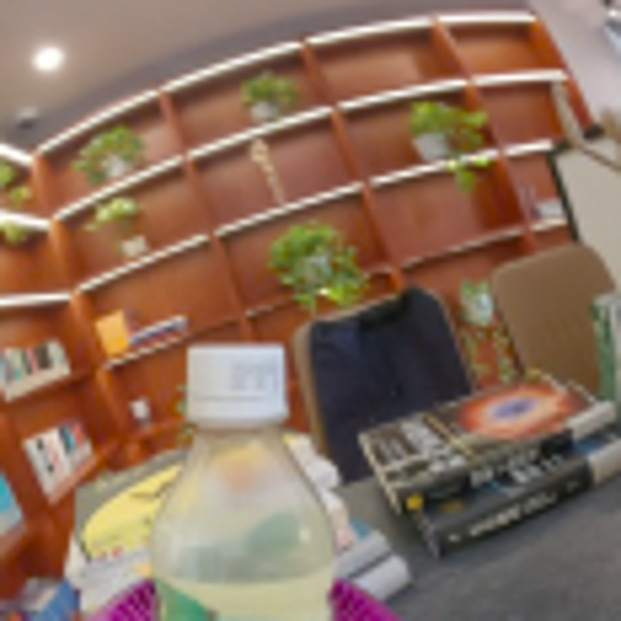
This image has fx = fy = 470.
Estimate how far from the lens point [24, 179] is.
7.7 feet
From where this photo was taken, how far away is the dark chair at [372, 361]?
3.3 feet
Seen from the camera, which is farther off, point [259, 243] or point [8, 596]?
point [259, 243]
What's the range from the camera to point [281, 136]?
7.9 feet
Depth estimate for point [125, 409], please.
8.1 feet
